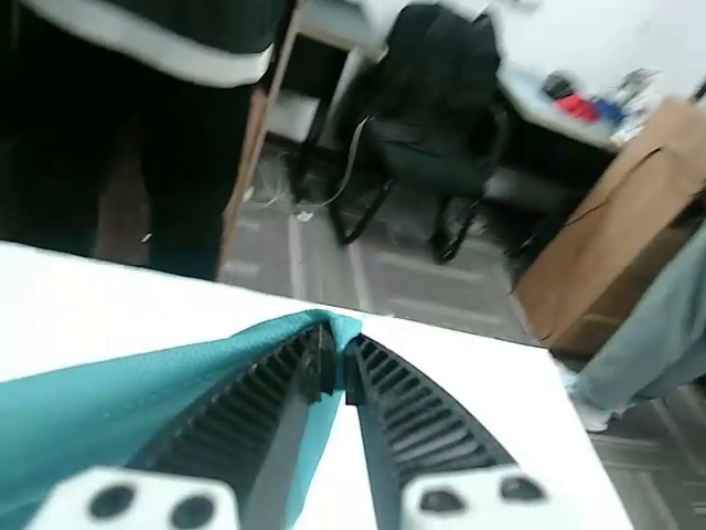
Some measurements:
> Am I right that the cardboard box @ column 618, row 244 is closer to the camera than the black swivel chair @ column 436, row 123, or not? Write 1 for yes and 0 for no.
1
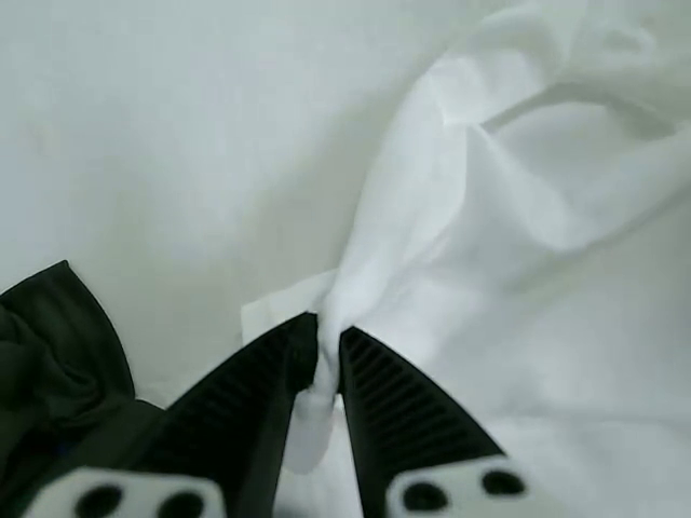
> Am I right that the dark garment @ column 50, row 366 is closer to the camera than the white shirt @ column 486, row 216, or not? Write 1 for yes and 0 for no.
0
